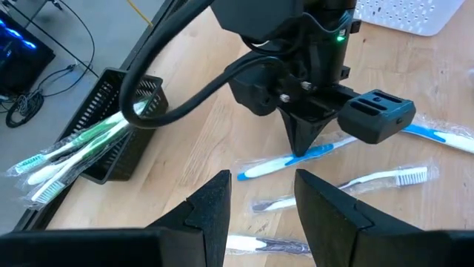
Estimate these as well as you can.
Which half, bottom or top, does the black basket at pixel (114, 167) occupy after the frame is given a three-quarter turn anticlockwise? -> top
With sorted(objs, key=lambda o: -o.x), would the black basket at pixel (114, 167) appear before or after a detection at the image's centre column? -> after
